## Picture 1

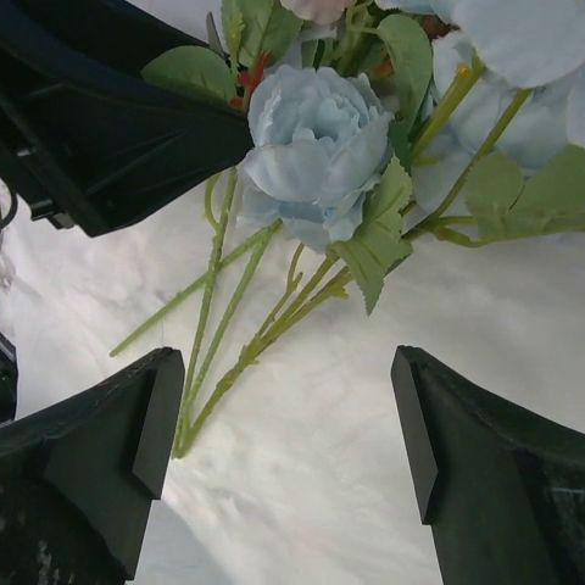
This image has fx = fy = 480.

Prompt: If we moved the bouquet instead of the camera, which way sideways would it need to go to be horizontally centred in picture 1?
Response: left

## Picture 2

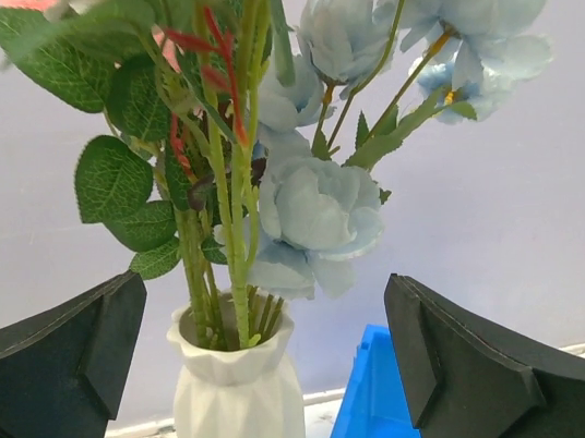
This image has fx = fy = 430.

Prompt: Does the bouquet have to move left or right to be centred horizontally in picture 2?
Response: right

